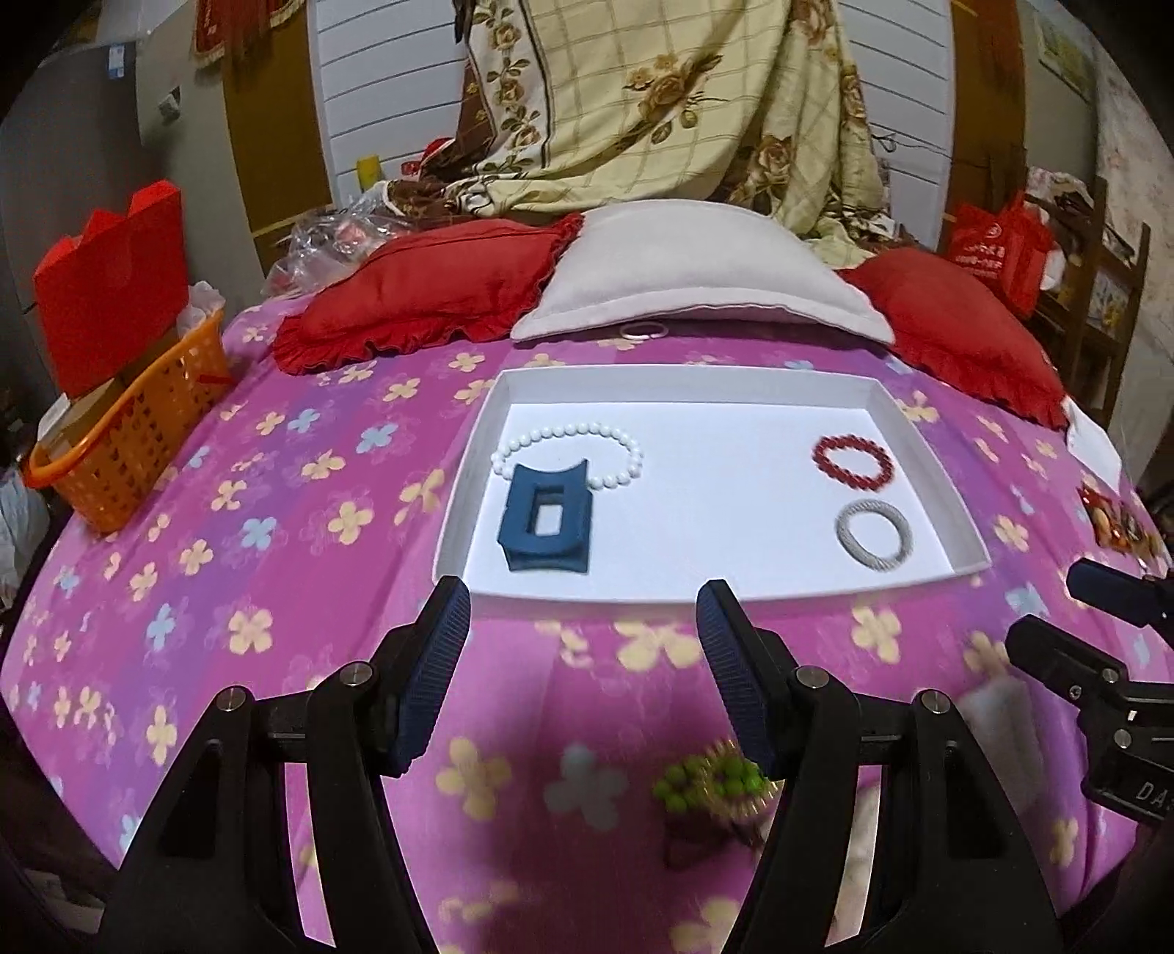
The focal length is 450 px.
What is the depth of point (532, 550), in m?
0.239
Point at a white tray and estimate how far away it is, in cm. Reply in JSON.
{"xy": [731, 498], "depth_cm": 28.8}
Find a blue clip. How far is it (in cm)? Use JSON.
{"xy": [532, 488], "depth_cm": 26.9}
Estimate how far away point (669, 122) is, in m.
0.711
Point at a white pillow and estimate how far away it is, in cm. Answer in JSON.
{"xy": [650, 256], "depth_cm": 42.9}
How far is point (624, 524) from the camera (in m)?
0.279
